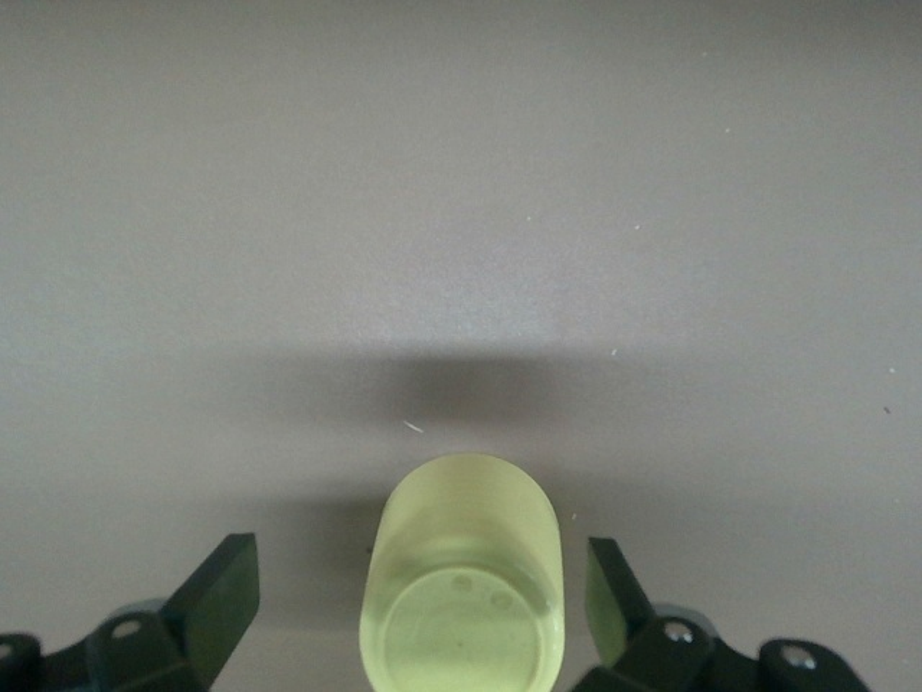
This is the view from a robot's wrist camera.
distance from fingertips to the yellow cup located at <466, 577> (inches):
1.0
